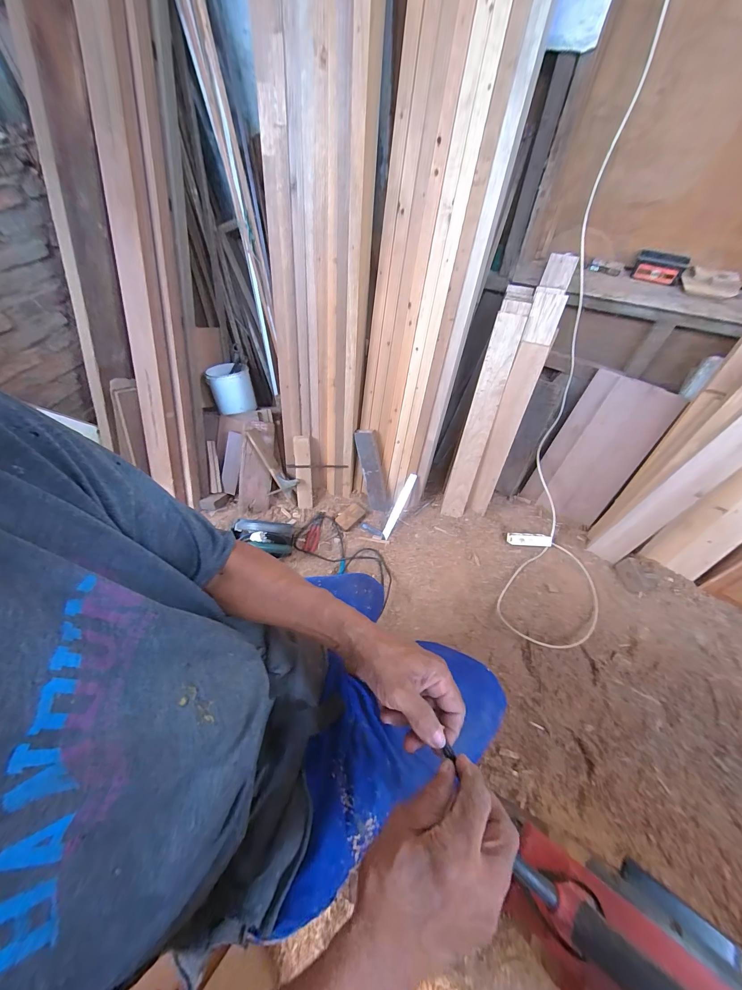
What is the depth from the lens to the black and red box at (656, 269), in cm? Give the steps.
Edges: (633, 260), (685, 269)
Physical size across the view ≈ 17.2 cm
Apparent size = √((685 - 633)² + (269 - 260)²) = 53 px
Focal length ≈ 330 px
Distance = focal length × physical size / apparent size = 330 × 17.2 / 53 = 107.1 cm
